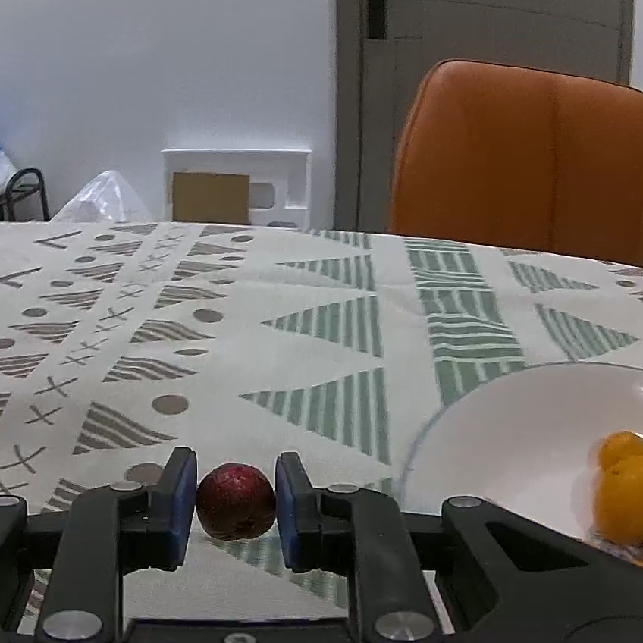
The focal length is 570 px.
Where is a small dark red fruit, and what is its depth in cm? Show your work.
Position in the image: (233, 498)
Edge pixels: (235, 463), (235, 539)
Span in the image = 539 - 463 = 76 px
Actual span: about 1.7 cm
Distance = focal length * actual span / span in the image = 570 * 1.7 / 76 = 12.8 cm
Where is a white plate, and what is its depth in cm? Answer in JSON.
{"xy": [516, 443], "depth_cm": 21.6}
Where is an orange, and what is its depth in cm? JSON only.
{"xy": [638, 495], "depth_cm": 16.5}
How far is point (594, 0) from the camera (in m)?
1.158
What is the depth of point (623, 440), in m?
0.202
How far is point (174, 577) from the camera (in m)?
0.194
